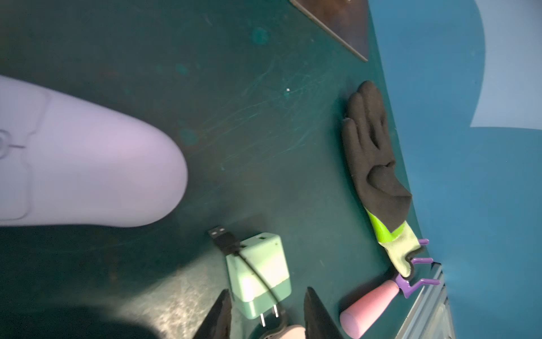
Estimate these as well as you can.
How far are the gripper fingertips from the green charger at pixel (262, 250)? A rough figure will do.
Around 2 inches to the green charger at pixel (262, 250).
